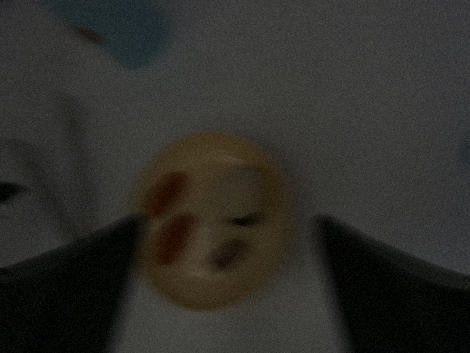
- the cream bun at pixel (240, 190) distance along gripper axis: 3.7 in
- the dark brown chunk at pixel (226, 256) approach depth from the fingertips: 2.1 in
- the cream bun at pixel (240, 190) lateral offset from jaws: right 0.4 in
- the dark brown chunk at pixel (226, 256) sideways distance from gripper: left 0.2 in
